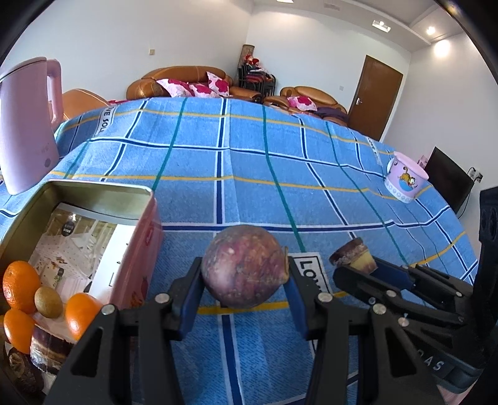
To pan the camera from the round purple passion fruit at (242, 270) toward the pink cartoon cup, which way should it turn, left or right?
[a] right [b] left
a
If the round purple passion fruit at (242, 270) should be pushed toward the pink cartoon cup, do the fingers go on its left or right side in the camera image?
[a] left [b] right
a
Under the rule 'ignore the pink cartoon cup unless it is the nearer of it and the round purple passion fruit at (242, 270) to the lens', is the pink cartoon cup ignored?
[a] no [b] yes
b
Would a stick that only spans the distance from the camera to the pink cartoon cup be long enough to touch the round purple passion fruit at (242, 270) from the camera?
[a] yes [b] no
a
